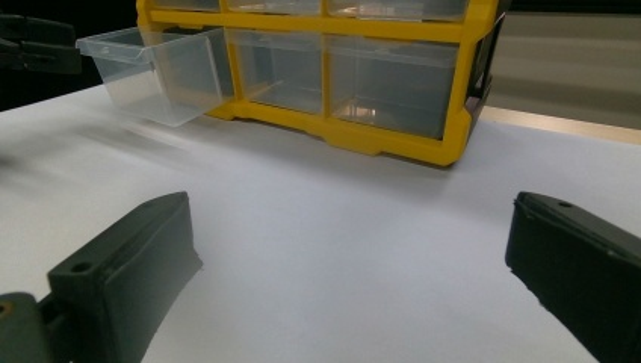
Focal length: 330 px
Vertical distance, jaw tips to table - 9.6 centimetres
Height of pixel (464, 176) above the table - 0.0 centimetres
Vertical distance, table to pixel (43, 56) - 10.3 centimetres
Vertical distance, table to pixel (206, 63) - 7.4 centimetres
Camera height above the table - 16.6 centimetres
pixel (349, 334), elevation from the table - 0.0 centimetres
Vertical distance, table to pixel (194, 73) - 6.9 centimetres
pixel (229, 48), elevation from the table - 8.4 centimetres
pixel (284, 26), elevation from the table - 11.2 centimetres
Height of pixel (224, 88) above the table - 4.2 centimetres
